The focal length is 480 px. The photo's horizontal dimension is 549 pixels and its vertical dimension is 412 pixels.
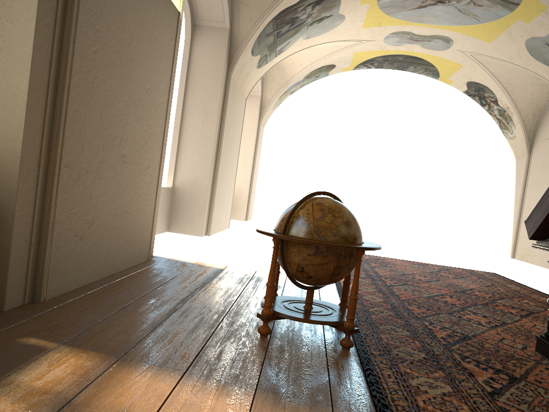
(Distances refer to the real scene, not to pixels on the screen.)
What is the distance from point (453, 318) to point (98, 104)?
5.15 meters

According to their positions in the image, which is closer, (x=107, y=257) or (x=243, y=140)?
(x=107, y=257)

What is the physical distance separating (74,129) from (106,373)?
2.65 metres

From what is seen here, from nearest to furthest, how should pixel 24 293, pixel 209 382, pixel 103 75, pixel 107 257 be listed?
pixel 209 382 → pixel 24 293 → pixel 103 75 → pixel 107 257

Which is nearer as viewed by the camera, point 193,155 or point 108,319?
point 108,319

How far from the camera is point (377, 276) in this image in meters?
9.27

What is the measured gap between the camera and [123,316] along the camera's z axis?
453cm

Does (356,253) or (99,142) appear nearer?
(356,253)

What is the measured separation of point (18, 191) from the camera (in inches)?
164

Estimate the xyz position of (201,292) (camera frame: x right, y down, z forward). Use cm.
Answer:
(-92, 96, 597)

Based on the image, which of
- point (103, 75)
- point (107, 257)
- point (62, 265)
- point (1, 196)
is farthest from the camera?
point (107, 257)

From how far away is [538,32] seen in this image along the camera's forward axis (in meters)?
13.7

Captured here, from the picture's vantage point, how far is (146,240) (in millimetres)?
7461

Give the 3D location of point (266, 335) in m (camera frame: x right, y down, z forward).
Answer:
(-0.07, 1.12, 4.47)

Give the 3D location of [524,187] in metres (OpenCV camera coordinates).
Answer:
(10.20, -1.14, 19.42)

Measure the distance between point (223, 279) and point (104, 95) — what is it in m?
3.04

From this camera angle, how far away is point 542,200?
5.08m

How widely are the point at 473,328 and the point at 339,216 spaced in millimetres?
2720

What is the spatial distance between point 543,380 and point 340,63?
17371 mm

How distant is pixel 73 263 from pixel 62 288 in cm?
30

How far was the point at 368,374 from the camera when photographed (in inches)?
149

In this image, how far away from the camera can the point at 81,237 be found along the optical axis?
5276 millimetres

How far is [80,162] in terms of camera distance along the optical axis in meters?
5.01
